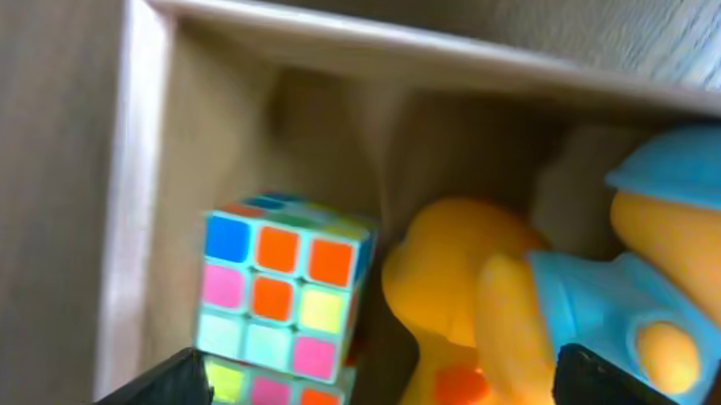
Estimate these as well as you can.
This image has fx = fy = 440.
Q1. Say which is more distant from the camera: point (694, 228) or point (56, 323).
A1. Probably point (56, 323).

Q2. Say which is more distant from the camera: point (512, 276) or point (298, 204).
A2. Probably point (298, 204).

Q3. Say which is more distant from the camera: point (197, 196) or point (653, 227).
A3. Probably point (197, 196).

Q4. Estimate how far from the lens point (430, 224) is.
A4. Around 16.0 cm.

